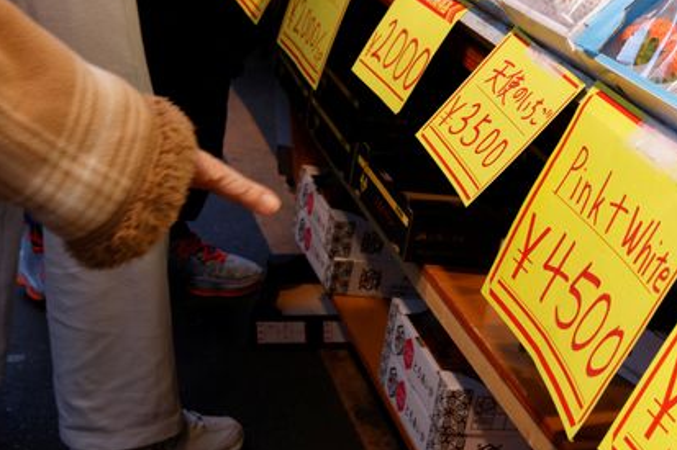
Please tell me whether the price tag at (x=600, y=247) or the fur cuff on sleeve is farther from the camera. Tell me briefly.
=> the price tag
